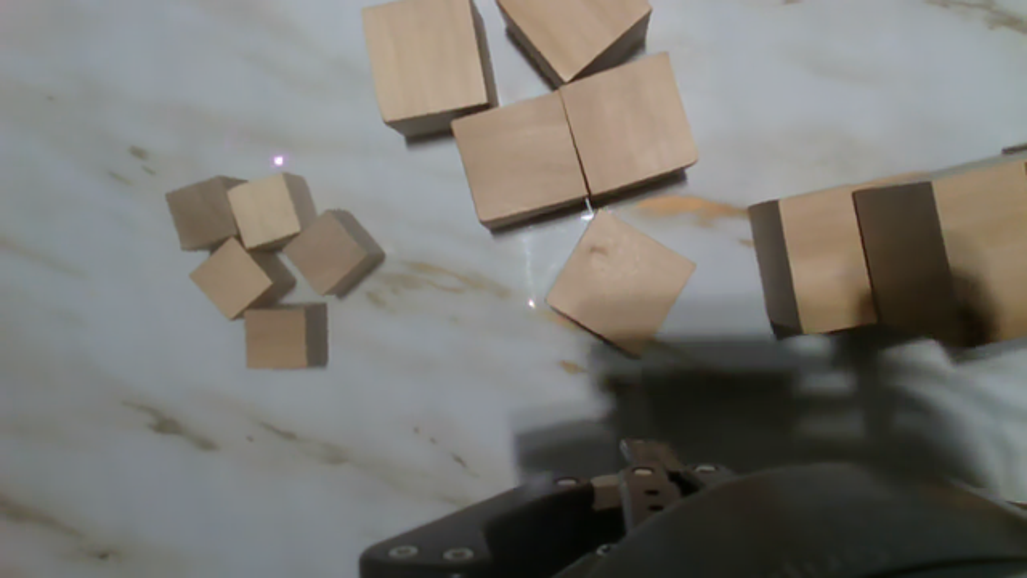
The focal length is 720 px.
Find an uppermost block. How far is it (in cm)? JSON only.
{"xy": [426, 32], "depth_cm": 31.7}
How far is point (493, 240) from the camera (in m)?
0.370
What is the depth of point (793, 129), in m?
0.356
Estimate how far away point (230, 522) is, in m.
0.391
